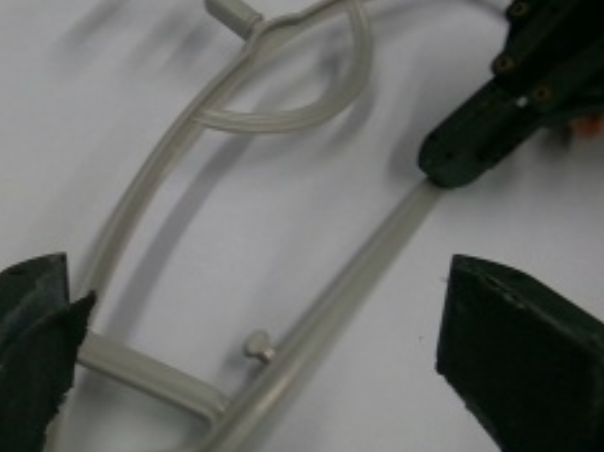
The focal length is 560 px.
Of the spot at pixel x=124, y=124 and the spot at pixel x=217, y=401, the camera is farther from the spot at pixel x=124, y=124.
Of the spot at pixel x=561, y=219 and the spot at pixel x=337, y=60, the shallower in depth is the spot at pixel x=561, y=219.
Looking at the spot at pixel x=250, y=425 and the spot at pixel x=34, y=137, the one further back is the spot at pixel x=34, y=137.
In camera coordinates, the spot at pixel x=191, y=373 has a depth of 0.18 metres.
